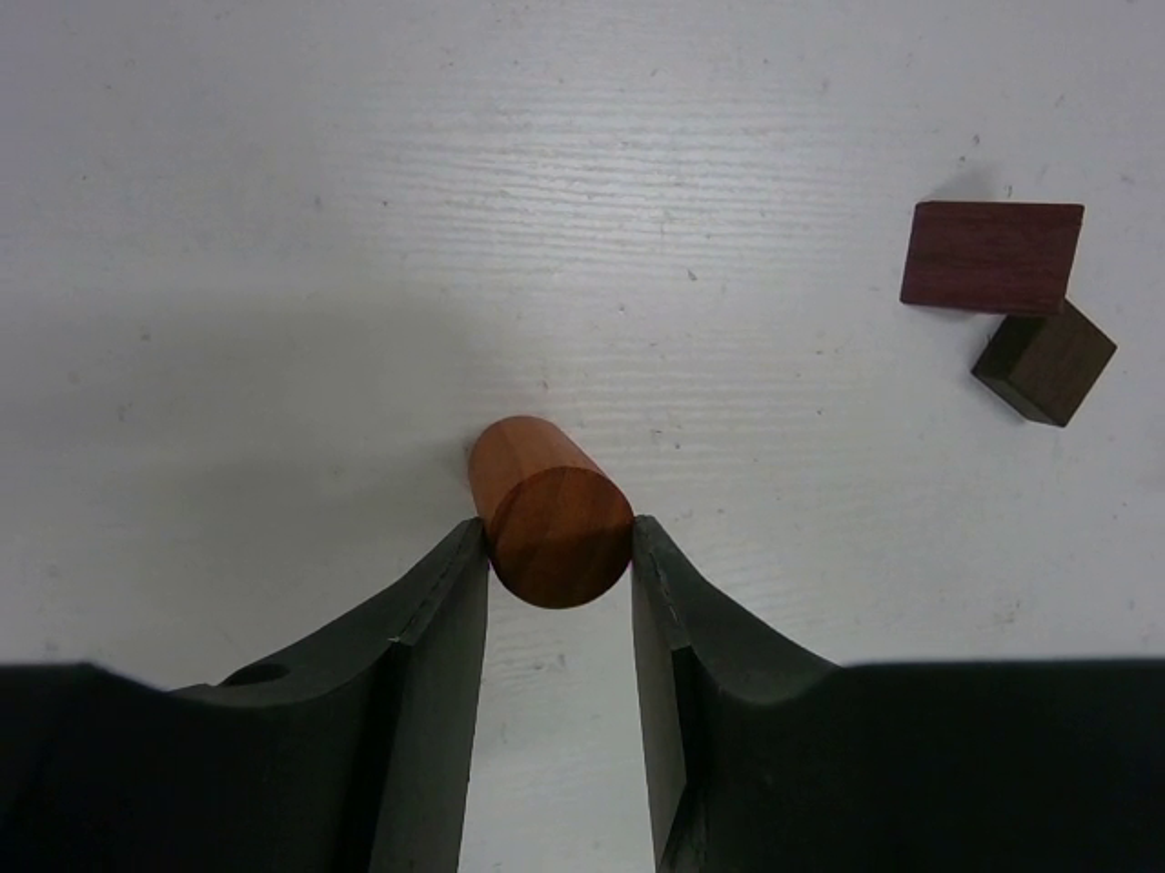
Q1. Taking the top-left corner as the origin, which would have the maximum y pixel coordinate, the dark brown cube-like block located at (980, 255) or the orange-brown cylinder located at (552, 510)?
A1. the orange-brown cylinder

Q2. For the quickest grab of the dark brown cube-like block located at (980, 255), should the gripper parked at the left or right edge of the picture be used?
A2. right

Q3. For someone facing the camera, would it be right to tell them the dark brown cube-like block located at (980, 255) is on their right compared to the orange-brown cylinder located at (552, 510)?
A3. no

